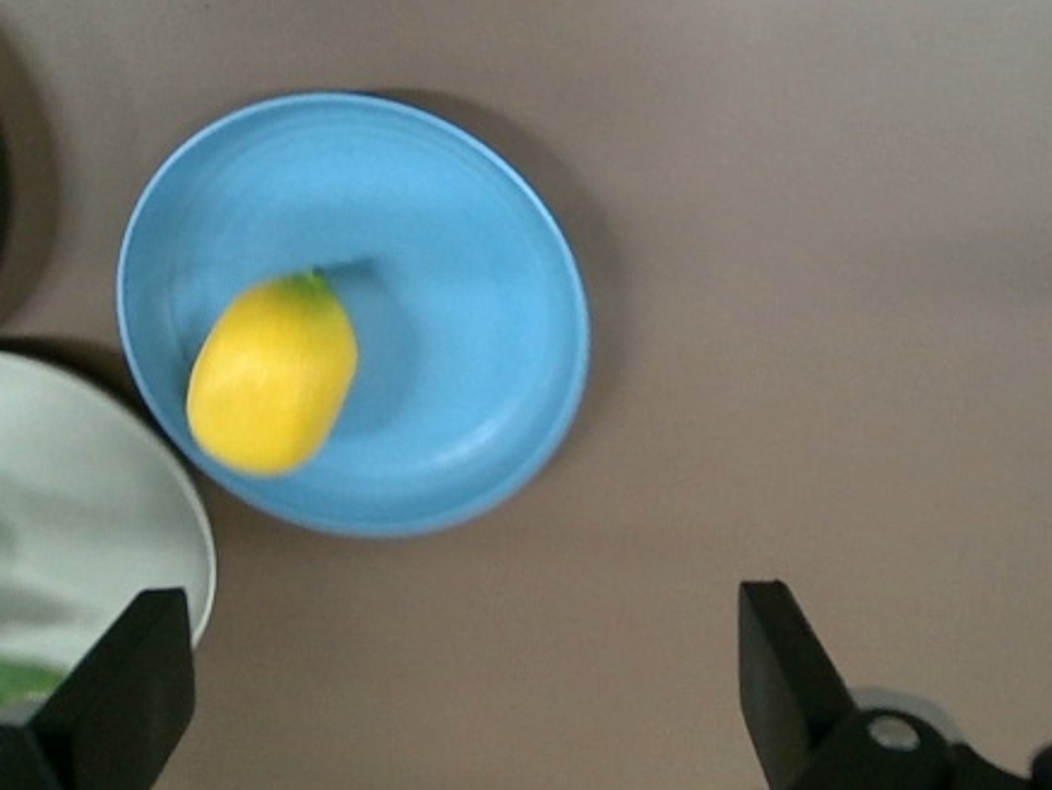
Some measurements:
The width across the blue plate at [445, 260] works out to 0.202 metres.
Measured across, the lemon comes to 0.058 metres.
